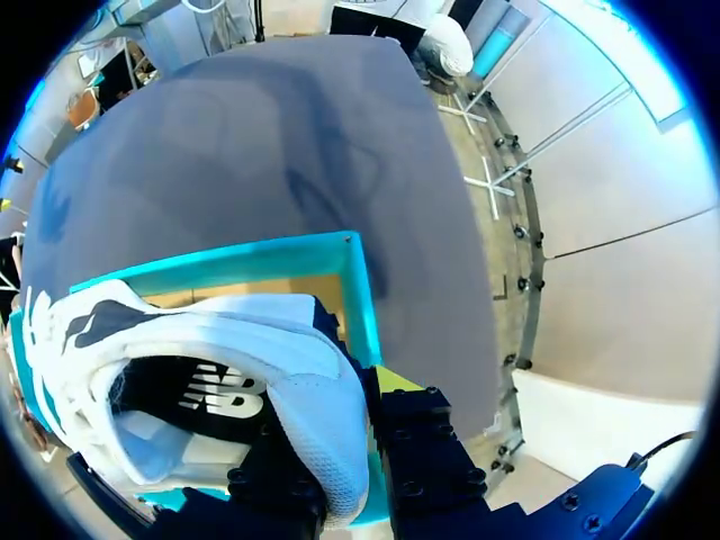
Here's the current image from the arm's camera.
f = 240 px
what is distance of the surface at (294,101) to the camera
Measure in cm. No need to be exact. 34 centimetres.
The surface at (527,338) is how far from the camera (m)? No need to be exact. 1.18 metres.
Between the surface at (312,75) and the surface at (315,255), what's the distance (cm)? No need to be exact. 43 centimetres.
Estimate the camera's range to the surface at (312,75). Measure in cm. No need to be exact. 36 centimetres.
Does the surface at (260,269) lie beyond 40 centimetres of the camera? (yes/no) No.
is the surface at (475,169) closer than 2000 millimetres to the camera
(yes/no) Yes.
